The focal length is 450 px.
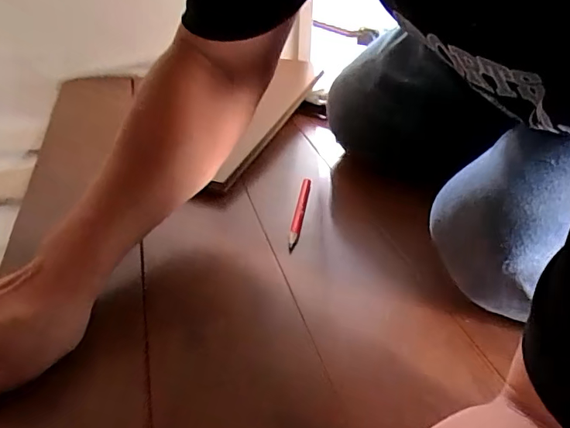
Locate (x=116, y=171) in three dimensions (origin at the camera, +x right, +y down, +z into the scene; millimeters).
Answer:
(-141, -35, 384)

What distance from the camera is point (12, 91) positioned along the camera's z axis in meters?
1.02

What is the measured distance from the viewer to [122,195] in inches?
15.14

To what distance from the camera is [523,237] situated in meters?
0.31

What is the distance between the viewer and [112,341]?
1.236 feet

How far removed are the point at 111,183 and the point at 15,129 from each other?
2.527 feet

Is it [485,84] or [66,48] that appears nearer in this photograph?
[485,84]

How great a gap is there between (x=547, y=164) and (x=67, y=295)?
1.178 feet

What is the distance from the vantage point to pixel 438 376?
1.143 feet

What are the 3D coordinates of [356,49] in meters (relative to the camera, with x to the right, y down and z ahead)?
(0.205, -0.470, 1.291)

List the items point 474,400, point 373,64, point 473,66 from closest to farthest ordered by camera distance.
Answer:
point 473,66 → point 474,400 → point 373,64

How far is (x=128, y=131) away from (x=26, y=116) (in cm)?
80.1

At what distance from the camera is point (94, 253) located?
36.3 cm

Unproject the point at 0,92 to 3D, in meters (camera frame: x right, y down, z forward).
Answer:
(-0.602, -0.257, 0.980)

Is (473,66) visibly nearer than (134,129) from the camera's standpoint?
Yes

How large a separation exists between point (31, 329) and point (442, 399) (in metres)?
0.30

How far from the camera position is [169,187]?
41.5cm

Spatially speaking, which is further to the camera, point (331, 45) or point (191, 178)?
point (331, 45)

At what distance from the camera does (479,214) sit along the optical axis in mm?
326

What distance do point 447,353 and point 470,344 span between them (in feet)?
0.07

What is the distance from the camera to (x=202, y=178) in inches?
17.51

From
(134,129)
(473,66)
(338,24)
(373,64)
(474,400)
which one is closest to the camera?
(473,66)

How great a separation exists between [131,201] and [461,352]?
299 millimetres
